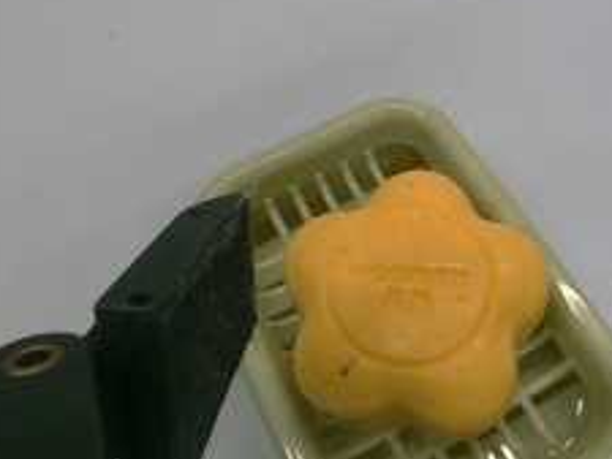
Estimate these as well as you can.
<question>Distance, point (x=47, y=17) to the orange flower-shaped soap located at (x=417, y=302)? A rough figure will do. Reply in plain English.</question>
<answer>A straight line from point (x=47, y=17) to the orange flower-shaped soap located at (x=417, y=302) would be 228 millimeters long.</answer>
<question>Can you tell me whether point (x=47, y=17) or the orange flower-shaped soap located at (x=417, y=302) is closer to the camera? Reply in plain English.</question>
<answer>Looking at point (x=47, y=17) and the orange flower-shaped soap located at (x=417, y=302), the camera sits closer to the orange flower-shaped soap located at (x=417, y=302).</answer>
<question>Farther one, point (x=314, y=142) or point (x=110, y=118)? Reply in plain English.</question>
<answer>Seen from the camera, of point (x=314, y=142) and point (x=110, y=118) the further one is point (x=110, y=118).</answer>
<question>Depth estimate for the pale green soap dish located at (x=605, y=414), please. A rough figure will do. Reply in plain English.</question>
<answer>Relative to the camera, the pale green soap dish located at (x=605, y=414) sits at a depth of 137 millimeters.</answer>
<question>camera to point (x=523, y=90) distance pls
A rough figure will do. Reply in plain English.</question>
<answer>The z-distance from the camera to point (x=523, y=90) is 214 millimeters.</answer>
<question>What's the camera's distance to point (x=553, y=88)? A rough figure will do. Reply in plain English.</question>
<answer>Point (x=553, y=88) lies at roughly 212 millimeters from the camera.</answer>
